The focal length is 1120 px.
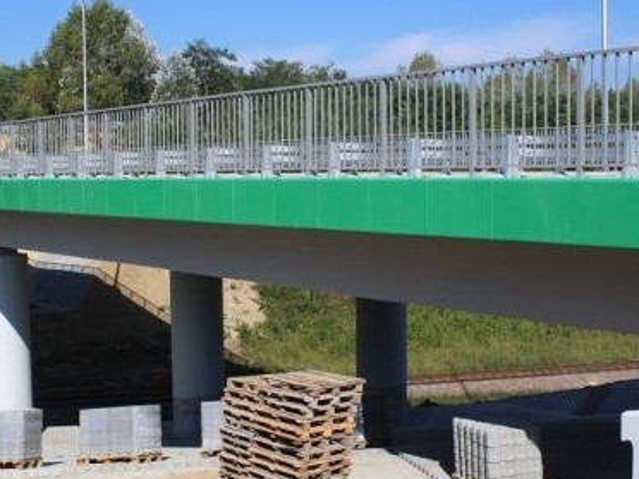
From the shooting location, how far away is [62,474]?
63.7ft

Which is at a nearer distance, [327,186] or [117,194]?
[327,186]

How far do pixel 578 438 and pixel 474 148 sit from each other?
1091cm

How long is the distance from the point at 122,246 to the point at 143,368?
18085 millimetres

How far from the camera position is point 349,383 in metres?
16.7

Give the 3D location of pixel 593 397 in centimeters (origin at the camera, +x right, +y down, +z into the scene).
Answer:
(664, 383, 2751)

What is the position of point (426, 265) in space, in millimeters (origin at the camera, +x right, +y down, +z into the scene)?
(1286, 308, 13523)

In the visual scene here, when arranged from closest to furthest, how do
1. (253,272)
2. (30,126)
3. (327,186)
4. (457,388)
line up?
(327,186) → (253,272) → (30,126) → (457,388)

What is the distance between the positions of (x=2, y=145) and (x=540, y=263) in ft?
49.2

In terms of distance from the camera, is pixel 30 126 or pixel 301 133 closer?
pixel 301 133

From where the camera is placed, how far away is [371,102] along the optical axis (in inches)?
544

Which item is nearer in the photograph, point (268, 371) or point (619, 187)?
point (619, 187)

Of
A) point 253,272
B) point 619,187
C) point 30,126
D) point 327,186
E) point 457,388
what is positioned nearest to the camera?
point 619,187

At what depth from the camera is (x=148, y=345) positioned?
39.3 metres

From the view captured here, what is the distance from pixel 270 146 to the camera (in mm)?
14952

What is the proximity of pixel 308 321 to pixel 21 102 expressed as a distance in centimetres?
3233

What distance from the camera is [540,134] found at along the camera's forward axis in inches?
458

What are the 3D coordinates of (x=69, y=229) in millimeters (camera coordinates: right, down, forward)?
(-4900, -202, 21897)

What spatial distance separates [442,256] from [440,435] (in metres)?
10.6

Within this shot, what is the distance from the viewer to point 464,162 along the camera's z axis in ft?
40.4

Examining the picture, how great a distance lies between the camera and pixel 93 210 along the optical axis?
1900 centimetres

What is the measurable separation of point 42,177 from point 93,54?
38975mm

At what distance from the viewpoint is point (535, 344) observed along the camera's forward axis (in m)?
38.2
